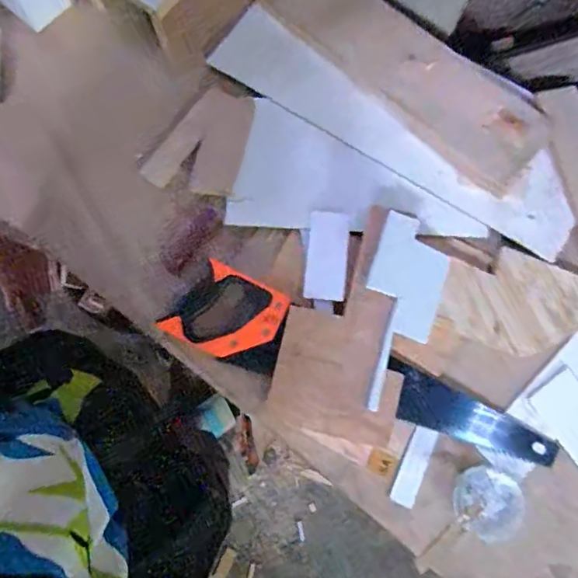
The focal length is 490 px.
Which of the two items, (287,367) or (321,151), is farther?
(321,151)

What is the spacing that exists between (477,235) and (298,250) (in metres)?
0.247

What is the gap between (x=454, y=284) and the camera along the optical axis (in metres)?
0.658

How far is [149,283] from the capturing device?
0.667 meters

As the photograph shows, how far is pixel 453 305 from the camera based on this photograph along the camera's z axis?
0.654 meters

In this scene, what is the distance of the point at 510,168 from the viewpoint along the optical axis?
2.209 feet

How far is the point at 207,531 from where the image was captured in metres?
0.577

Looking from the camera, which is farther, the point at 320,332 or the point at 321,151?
the point at 321,151

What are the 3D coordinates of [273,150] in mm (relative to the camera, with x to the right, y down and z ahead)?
(-23, -198, 705)

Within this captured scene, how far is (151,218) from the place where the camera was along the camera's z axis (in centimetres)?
70.1

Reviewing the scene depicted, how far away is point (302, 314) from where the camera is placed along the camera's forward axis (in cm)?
64.0

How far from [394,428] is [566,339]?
0.259m

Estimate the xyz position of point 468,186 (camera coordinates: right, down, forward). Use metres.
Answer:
(0.248, -0.141, 0.681)

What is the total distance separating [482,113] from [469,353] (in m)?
0.327

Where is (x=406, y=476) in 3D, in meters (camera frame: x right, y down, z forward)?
(0.148, 0.236, 0.622)

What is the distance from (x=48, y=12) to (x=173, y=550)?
0.777 m

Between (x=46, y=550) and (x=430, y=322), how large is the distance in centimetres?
48.9

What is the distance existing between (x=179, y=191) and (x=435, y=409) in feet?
1.504

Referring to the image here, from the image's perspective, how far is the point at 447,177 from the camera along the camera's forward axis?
685 millimetres

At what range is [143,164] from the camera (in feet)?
2.352

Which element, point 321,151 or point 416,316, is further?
point 321,151
